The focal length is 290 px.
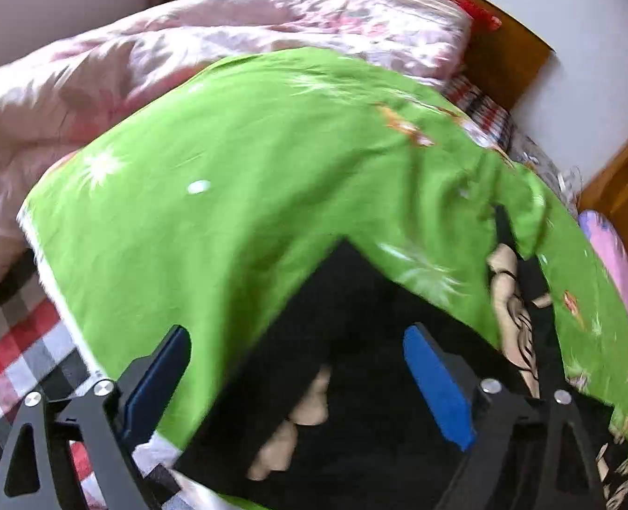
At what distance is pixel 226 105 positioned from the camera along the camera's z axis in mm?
208

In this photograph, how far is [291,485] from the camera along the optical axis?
0.363ft

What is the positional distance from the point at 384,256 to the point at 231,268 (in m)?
0.09

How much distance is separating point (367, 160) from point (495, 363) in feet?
0.53

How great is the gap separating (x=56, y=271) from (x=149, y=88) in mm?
301

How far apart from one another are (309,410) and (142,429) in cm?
8.6

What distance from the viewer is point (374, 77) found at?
28.6 cm

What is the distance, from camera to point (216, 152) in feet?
0.59

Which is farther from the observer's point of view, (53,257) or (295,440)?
(53,257)

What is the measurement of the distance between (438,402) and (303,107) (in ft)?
0.71

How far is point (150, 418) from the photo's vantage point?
0.07m

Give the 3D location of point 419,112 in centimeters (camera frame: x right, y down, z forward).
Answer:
(11.0, -14.5, 25.7)

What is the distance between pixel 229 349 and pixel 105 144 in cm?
22.2

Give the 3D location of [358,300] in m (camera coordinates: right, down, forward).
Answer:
(0.024, 0.024, 0.153)

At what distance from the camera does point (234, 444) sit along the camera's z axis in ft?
0.37

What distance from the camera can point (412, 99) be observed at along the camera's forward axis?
0.27 meters

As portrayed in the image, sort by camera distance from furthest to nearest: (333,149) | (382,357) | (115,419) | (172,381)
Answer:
(333,149)
(382,357)
(172,381)
(115,419)

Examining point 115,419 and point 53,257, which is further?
point 53,257

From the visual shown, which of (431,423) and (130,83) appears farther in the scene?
(130,83)

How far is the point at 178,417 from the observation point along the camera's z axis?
0.12 metres

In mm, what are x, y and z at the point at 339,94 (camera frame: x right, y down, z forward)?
(25, -144, 231)

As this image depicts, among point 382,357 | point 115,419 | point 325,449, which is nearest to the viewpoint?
point 115,419

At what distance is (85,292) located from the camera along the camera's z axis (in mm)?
140
